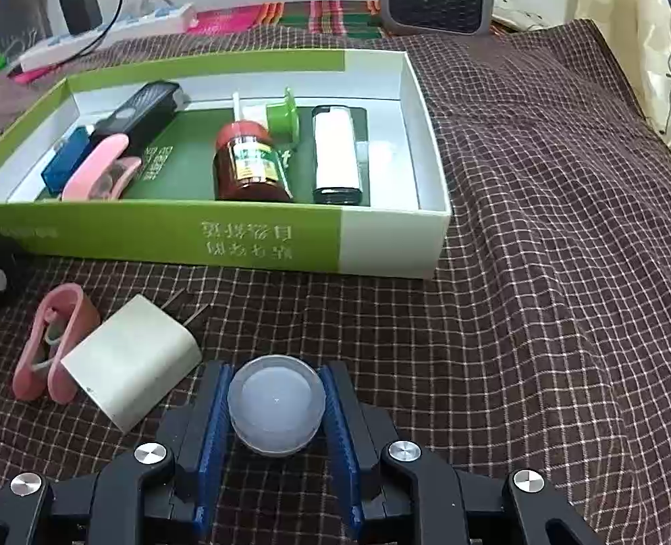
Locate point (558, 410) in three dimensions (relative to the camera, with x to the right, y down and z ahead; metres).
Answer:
(0.072, 0.043, 0.113)

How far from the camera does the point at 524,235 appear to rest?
157mm

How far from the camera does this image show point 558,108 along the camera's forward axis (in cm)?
26.6

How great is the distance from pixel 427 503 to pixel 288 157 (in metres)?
0.180

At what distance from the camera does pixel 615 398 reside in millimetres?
118

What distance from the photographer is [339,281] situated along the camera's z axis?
0.162m

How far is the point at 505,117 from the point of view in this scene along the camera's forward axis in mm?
252

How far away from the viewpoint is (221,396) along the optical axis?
0.101 metres

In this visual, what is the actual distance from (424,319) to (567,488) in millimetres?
81

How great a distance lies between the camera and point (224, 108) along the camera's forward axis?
0.796ft

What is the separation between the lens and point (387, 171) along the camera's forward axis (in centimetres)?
20.2

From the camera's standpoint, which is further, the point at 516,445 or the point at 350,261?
the point at 350,261

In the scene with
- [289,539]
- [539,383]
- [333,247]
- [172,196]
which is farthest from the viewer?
[172,196]

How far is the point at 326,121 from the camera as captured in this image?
212 mm

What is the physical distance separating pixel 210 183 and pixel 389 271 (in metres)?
0.100

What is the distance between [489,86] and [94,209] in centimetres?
27.1

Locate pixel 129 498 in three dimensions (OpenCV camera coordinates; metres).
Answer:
(-0.036, 0.041, 0.060)

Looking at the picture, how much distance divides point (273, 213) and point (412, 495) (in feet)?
0.319

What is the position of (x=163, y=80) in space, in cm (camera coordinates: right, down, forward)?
(-11.1, -12.9, 23.9)

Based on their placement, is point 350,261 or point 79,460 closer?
point 79,460

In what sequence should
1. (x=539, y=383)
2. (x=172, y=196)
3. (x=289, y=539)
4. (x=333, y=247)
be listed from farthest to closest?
1. (x=172, y=196)
2. (x=333, y=247)
3. (x=539, y=383)
4. (x=289, y=539)

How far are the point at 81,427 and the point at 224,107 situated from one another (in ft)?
0.675

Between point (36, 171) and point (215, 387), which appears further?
point (36, 171)
